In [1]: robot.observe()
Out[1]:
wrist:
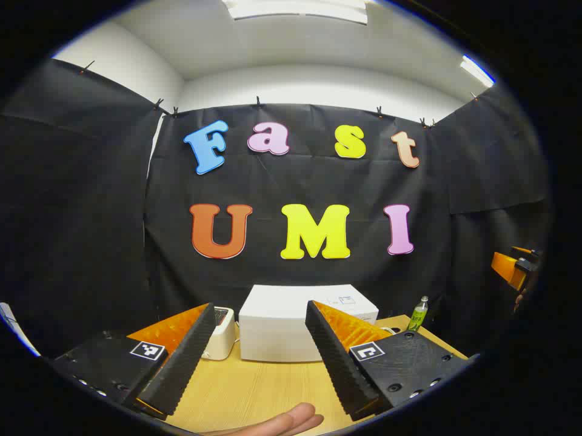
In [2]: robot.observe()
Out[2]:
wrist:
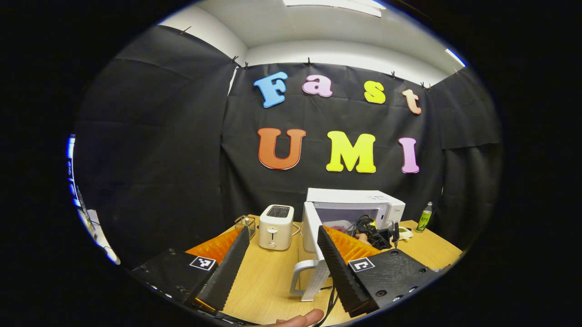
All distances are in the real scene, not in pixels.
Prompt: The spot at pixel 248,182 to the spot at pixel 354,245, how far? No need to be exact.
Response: Around 34 inches.

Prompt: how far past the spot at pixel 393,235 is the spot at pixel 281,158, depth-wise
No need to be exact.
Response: Just about 23 inches.

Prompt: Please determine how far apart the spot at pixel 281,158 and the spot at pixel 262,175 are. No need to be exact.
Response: 7 inches

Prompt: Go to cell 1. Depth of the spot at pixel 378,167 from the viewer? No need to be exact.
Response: Roughly 37 inches from the viewpoint.

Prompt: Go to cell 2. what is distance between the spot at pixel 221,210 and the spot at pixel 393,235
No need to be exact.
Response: That's roughly 37 inches.

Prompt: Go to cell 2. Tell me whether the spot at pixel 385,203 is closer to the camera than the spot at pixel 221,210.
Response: Yep.

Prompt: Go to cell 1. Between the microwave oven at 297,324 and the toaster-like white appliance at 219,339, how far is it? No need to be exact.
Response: Estimated: 9 inches.

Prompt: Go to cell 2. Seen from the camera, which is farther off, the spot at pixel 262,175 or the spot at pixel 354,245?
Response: My answer is the spot at pixel 262,175.

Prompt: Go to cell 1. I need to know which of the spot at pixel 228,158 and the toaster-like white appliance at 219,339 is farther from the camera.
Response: I think the spot at pixel 228,158.

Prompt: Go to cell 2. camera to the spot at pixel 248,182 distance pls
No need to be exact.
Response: It's roughly 35 inches from the lens.

